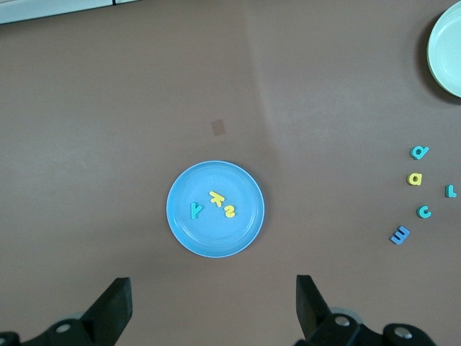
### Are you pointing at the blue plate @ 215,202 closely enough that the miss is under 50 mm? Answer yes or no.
Yes.

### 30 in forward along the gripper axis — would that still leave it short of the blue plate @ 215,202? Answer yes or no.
No.

